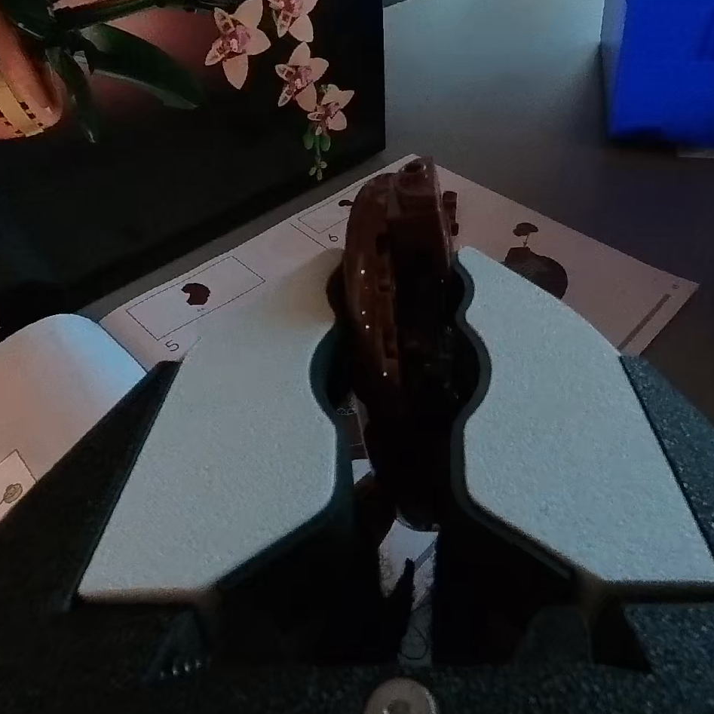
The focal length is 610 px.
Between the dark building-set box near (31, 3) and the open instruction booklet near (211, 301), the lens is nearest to the dark building-set box.
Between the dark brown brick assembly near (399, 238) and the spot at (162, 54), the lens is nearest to the dark brown brick assembly near (399, 238).
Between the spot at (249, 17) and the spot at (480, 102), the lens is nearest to the spot at (249, 17).
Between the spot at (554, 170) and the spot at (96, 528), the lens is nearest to the spot at (96, 528).
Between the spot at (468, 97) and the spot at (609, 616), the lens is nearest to the spot at (609, 616).
